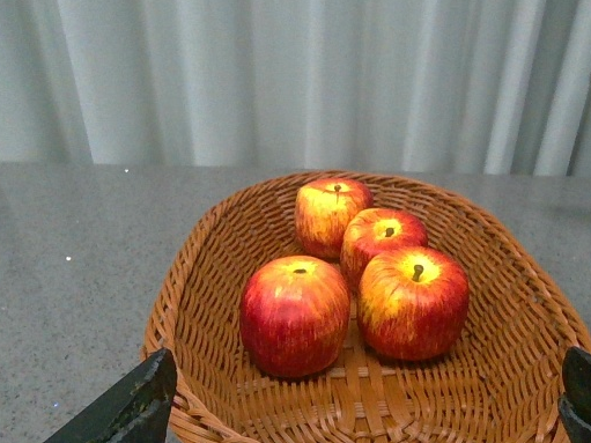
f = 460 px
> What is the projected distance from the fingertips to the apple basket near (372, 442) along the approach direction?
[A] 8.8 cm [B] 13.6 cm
A
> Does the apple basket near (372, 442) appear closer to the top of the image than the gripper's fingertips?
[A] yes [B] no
B
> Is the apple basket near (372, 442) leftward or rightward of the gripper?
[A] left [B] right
B
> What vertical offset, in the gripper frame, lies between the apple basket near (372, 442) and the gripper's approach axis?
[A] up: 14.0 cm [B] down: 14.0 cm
B
